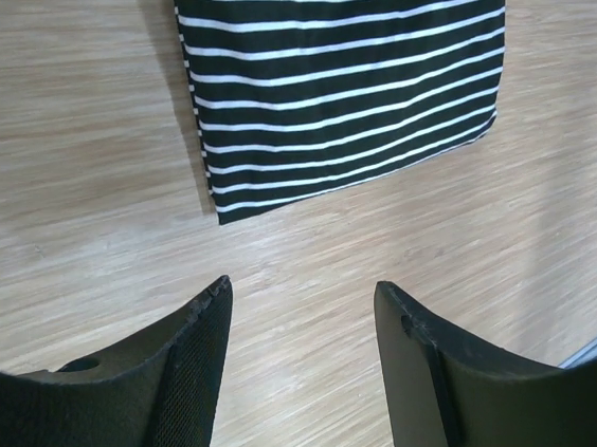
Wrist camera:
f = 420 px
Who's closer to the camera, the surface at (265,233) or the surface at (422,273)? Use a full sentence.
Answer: Of the two, the surface at (265,233) and the surface at (422,273), the one nearest the camera is the surface at (265,233).
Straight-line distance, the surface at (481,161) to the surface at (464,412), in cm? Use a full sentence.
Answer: The actual distance between the surface at (481,161) and the surface at (464,412) is close to 25.9 cm.
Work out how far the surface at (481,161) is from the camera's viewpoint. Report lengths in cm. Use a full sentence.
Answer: The photo places the surface at (481,161) at a depth of 29.0 cm.
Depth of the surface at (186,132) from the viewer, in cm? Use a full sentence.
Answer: The surface at (186,132) lies at roughly 18.2 cm from the camera.
